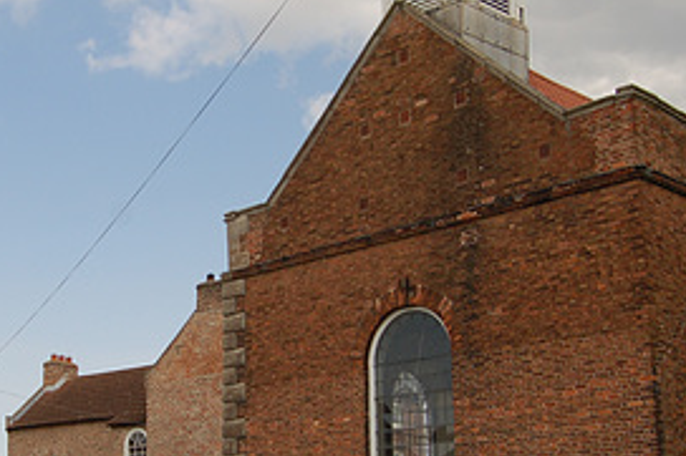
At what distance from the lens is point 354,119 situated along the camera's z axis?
67.9 feet

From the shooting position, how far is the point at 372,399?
19429 mm

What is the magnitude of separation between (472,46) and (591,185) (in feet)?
12.7

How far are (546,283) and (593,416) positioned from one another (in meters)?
1.96

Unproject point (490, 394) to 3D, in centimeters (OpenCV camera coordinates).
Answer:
(203, 233, 1772)

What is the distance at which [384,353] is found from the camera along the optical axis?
19.5m

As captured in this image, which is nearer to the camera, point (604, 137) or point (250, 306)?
point (604, 137)

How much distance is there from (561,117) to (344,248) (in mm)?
4205

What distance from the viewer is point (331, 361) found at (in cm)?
1998

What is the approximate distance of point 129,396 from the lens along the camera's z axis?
40670mm

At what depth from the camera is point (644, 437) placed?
16.0 metres

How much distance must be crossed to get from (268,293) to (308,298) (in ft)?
3.39

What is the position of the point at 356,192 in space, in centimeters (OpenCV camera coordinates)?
(21, -57, 2031)

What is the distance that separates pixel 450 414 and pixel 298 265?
3.97m

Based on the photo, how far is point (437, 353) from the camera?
18.8 metres

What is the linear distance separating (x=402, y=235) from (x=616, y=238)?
3.68 meters

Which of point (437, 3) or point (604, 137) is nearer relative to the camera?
point (604, 137)

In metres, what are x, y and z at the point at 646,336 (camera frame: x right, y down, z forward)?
(3.77, 1.37, 16.17)

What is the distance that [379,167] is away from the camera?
20.1 meters

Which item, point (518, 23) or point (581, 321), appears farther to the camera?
point (518, 23)

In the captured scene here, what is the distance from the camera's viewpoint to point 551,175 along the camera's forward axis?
17733 millimetres
